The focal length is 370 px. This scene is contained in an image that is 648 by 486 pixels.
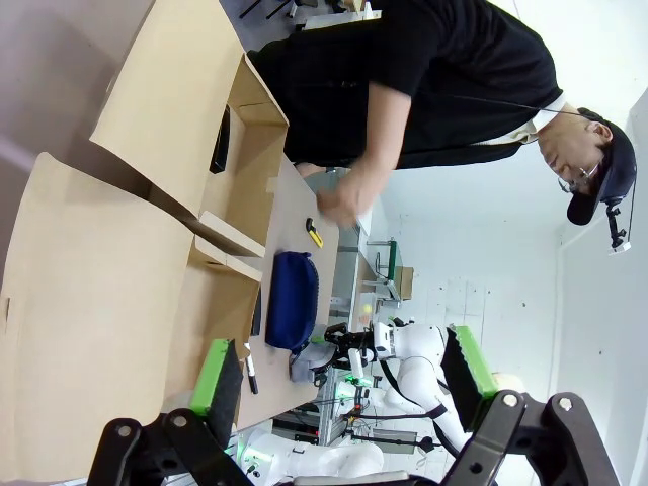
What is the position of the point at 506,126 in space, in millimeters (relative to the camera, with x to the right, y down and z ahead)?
(375, -251, 660)

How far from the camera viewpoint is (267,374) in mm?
789

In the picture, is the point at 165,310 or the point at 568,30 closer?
the point at 165,310

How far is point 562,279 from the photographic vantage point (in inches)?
131.75

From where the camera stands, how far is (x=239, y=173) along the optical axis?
0.612 metres

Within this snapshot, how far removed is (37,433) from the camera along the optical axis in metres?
0.182

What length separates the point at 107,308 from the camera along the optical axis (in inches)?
10.56

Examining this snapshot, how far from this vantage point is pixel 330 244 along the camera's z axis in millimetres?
1191

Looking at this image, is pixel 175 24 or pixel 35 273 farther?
pixel 175 24

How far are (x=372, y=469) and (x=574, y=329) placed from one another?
305.0cm

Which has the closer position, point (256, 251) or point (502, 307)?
point (256, 251)

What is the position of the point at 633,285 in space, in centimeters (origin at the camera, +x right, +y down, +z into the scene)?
(223.0, 26.4, 196.2)

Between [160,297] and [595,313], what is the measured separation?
3.332 m

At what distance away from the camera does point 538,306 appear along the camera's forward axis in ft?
11.476

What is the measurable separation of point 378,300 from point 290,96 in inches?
82.05

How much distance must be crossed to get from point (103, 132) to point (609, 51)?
104.59 inches

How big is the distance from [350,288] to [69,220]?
211.9 cm

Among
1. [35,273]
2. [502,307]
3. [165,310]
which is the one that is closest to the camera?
[35,273]

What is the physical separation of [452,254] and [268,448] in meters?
3.471

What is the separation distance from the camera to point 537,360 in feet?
10.935

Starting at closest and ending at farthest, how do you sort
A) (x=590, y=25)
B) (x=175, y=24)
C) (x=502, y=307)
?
(x=175, y=24)
(x=590, y=25)
(x=502, y=307)

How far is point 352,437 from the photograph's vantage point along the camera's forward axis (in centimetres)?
255.2

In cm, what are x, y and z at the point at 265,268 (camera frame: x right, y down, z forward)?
(-12.1, 4.3, 75.8)
